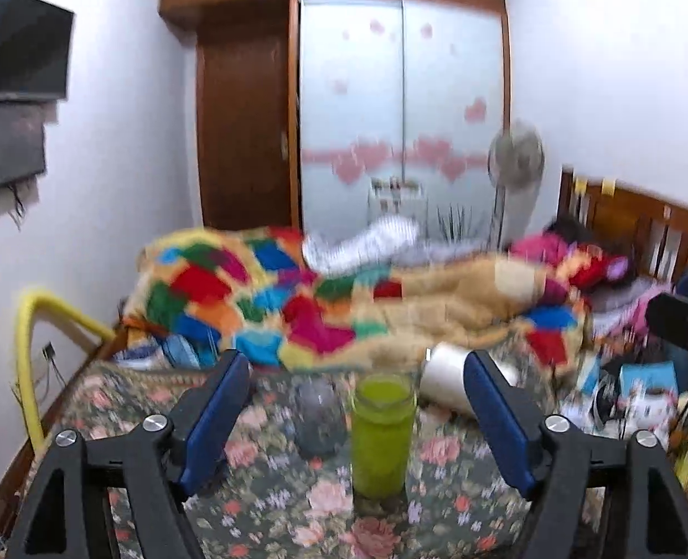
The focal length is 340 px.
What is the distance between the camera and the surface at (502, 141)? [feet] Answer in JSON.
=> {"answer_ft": 5.5}
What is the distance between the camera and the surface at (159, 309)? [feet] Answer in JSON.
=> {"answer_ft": 2.7}
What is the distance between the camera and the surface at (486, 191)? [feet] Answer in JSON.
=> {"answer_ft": 7.5}
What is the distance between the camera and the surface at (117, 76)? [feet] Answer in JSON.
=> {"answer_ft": 4.6}
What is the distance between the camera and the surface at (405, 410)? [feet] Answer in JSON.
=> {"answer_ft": 0.9}
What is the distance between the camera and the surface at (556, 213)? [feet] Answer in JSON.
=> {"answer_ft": 5.6}
